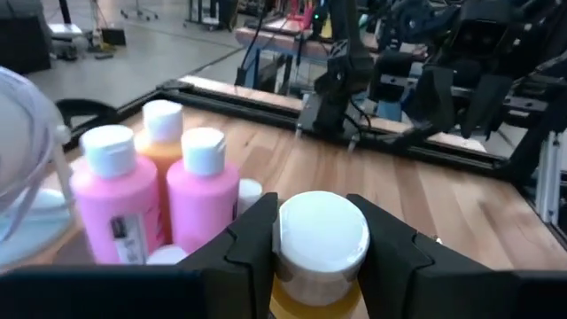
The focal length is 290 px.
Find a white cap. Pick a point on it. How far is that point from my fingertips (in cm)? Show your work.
Where the fingertips would meet: pixel (311, 212), depth ≈ 11.0 cm
White cap: pixel (107, 141), depth ≈ 16.5 cm
Ahead = object depth − fingertip depth = 16.5 − 11.0 = 5.5 cm
Right of the fingertips ≈ -11.3 cm
Down from the fingertips ≈ -3.1 cm
Total distance = √(ahead² + right² + down²) = √(5.5² + (-11.3)² + (-3.1)²) = 12.9 cm
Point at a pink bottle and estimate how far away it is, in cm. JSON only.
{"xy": [115, 177], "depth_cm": 17.1}
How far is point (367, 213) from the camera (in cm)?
8.7
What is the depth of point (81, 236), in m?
0.30
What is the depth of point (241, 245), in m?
0.07
